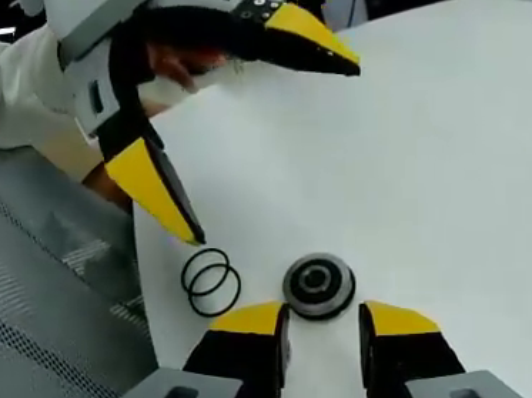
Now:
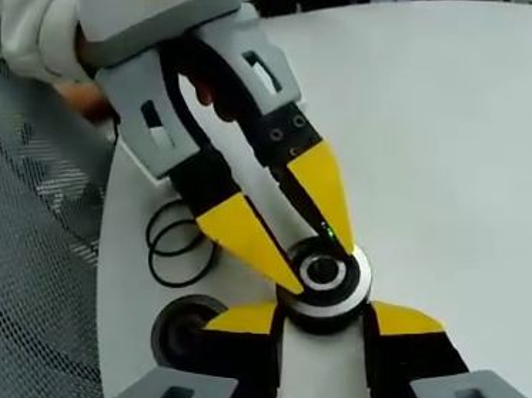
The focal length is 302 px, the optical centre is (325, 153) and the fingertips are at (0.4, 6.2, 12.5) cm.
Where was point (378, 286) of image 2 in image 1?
[367, 288]
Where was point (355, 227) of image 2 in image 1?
[339, 238]
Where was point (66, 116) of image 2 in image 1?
[77, 191]
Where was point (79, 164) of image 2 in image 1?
[100, 234]
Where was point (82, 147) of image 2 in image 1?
[99, 217]
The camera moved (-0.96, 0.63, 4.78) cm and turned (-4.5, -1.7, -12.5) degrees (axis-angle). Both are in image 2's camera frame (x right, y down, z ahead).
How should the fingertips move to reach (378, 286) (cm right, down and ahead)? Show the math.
Match in image 1: (367, 288)
Lens distortion: too large to triangulate
Estimated depth: about 13.3 cm
Right of the camera: about 2.6 cm
Down from the camera: about 6.3 cm
Offset = (right, down, depth) - fingertips = (2.6, 6.3, 13.3) - (0.4, 6.2, 12.5) = (2.2, 0.1, 0.8) cm
Between the fingers? maybe
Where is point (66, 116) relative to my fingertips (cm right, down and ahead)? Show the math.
Match in image 1: (77, 191)
Lens distortion: too large to triangulate
Estimated depth: about 19.7 cm
Right of the camera: about -23.5 cm
Down from the camera: about -3.4 cm
Offset = (right, down, depth) - fingertips = (-23.5, -3.4, 19.7) - (0.4, 6.2, 12.5) = (-23.9, -9.6, 7.2) cm
Between the fingers? no
